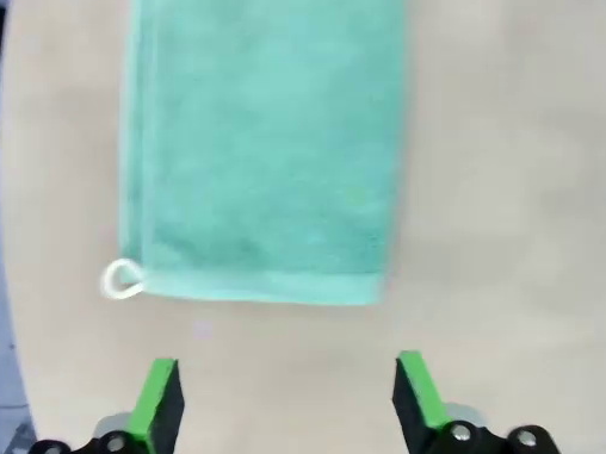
point 465,19 depth (from camera): 0.263 m
point 289,150 camera depth: 0.275 m
Euclidean point 103,218–point 289,150: 0.136 m
